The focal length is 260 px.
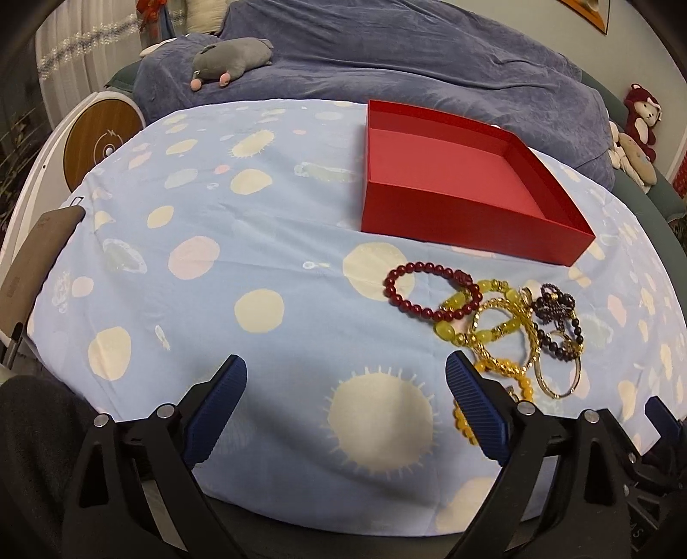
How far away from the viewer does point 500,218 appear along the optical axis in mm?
180

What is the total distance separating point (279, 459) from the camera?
0.369ft

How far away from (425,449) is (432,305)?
96 millimetres

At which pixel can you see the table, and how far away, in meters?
[258, 241], 0.202 meters

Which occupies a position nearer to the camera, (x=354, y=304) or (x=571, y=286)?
(x=354, y=304)

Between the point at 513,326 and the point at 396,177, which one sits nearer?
the point at 513,326

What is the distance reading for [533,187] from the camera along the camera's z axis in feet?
0.912

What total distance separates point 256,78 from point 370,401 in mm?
1103

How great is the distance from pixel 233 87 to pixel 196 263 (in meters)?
0.966

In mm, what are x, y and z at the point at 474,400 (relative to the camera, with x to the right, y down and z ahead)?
(47, 44, 80)

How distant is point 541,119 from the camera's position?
76.4 cm

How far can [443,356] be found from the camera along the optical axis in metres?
0.154

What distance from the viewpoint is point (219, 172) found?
265 millimetres

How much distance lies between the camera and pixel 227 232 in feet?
0.678

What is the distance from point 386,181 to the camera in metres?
0.262

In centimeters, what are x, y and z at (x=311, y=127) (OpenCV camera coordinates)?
(-4.8, -22.8, 34.9)

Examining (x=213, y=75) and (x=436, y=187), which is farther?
(x=213, y=75)

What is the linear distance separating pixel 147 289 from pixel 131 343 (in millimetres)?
47
